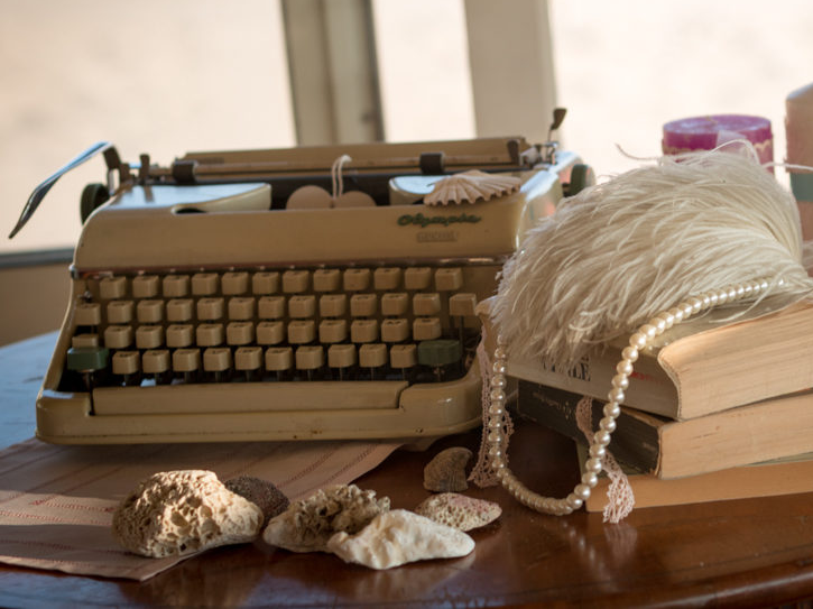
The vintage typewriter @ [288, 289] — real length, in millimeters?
Maybe 379mm.

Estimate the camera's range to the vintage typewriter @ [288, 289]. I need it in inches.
About 42.2in from the camera.

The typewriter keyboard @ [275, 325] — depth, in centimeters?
I'd estimate 105.9cm.

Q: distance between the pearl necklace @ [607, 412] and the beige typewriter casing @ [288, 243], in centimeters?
About 31.0cm.

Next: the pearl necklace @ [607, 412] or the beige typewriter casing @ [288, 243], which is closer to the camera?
Should be the pearl necklace.

